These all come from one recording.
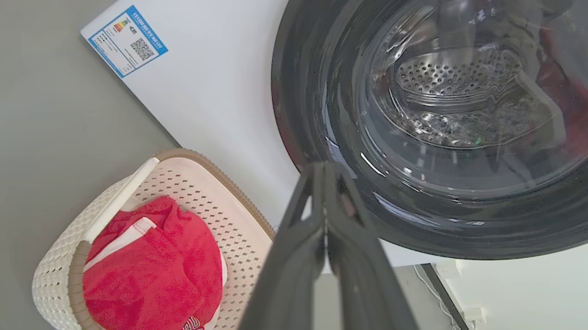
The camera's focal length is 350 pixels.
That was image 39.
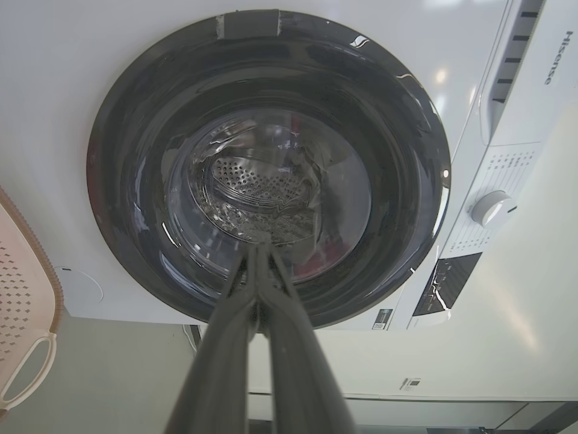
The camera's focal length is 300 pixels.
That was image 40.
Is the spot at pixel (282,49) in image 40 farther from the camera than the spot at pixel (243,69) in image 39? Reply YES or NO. NO
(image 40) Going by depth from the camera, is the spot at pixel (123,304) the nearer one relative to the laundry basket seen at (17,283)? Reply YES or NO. NO
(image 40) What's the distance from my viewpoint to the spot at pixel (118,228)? ~44.2 cm
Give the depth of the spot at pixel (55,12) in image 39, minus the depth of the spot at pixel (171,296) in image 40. 7.8 cm
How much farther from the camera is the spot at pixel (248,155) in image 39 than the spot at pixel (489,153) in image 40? 16.3 cm
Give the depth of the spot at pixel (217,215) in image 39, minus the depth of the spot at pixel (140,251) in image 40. 12.9 cm
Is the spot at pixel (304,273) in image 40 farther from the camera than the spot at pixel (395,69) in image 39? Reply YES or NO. YES
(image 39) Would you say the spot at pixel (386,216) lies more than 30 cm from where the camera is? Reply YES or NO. YES
